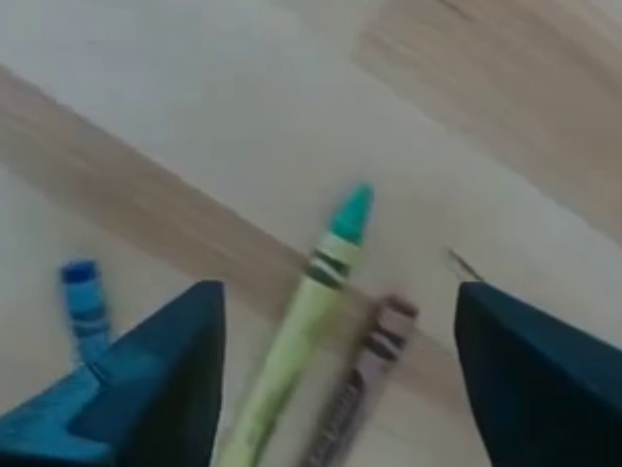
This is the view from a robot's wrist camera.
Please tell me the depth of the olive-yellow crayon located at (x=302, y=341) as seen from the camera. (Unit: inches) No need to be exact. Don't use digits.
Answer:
Six inches
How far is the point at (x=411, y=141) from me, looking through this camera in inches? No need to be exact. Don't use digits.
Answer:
Six inches
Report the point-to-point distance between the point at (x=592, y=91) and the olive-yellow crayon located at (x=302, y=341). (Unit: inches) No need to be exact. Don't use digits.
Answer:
Four inches
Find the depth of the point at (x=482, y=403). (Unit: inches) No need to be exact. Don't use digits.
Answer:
Four inches
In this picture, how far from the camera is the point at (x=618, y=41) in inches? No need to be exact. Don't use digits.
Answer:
Six inches
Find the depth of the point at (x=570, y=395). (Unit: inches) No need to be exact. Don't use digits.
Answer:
Three inches
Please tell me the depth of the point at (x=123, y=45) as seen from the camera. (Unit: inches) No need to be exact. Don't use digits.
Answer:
Six inches
